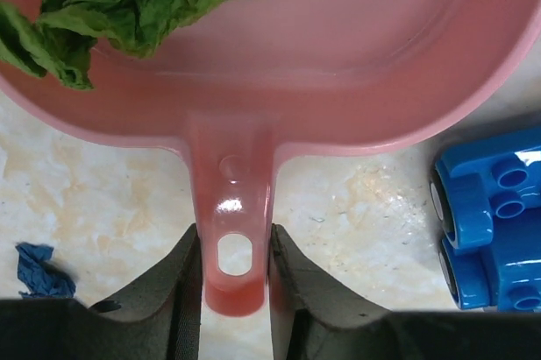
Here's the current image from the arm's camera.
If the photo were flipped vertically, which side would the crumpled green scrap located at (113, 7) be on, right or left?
Left
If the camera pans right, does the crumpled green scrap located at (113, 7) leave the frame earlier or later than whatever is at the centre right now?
Earlier
